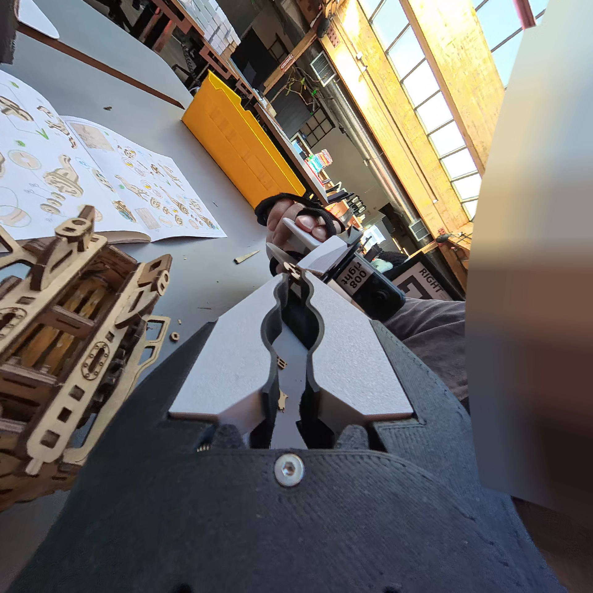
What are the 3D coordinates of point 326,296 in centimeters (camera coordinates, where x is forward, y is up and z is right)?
(10.9, 0.0, 1.3)

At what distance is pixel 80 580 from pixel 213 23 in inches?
141.67

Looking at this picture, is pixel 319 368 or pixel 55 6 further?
pixel 55 6

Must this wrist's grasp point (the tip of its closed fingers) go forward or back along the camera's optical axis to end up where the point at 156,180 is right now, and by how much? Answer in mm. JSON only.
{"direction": "forward", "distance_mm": 144}

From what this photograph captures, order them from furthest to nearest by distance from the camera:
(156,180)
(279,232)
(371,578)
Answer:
(156,180)
(279,232)
(371,578)

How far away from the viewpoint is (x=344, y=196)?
2.225 metres

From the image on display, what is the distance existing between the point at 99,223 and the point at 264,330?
17.3 centimetres

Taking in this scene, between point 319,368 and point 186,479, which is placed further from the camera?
point 319,368

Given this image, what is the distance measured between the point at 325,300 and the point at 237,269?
0.265 meters

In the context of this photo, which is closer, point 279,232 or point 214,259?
point 279,232

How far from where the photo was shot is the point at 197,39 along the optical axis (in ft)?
7.809

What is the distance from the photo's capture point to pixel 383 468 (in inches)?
1.98

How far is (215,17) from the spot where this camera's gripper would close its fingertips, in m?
3.491

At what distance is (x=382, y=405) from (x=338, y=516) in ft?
0.095

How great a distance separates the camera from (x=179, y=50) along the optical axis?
4197 millimetres

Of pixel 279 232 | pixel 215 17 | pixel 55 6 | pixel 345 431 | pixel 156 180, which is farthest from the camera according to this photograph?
pixel 215 17

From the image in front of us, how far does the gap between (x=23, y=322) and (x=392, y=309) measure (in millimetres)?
281

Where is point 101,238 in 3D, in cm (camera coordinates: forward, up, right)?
(10.6, 2.5, -8.3)

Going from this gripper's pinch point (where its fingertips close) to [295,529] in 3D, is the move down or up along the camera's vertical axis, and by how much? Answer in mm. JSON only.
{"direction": "down", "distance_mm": 54}

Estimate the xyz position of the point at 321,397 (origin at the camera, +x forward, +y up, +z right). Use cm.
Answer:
(7.0, -2.8, 0.7)

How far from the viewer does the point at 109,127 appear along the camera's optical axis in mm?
289

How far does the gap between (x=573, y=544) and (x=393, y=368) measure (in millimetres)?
255

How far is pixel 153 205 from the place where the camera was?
0.263m

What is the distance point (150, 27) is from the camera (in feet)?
7.600

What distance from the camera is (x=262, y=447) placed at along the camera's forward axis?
210mm

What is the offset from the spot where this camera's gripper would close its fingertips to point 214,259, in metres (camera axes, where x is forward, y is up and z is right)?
(0.164, 0.032, -0.104)

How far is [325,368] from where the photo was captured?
3.02 inches
